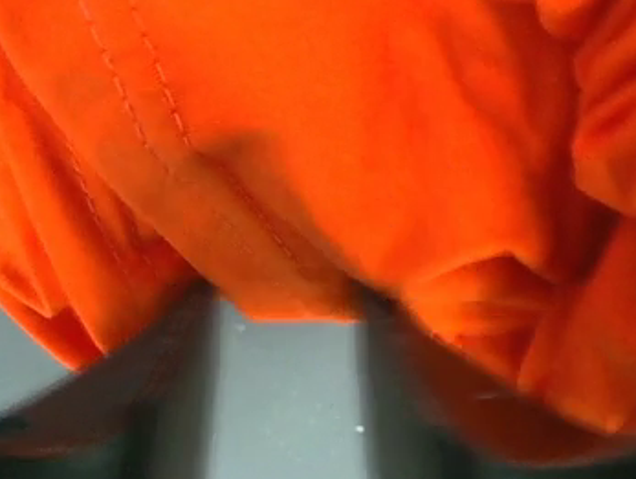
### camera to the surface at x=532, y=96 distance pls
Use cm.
The depth is 10.8 centimetres.

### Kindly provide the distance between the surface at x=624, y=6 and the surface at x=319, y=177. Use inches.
About 1.8 inches, straight-line.

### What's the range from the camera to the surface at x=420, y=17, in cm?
I'd say 10.4 centimetres.

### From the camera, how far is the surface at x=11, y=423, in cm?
The depth is 7.4 centimetres.

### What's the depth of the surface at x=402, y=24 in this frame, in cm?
The camera is 10.3 centimetres from the surface at x=402, y=24.

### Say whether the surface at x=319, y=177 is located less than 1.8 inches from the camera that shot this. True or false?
False.

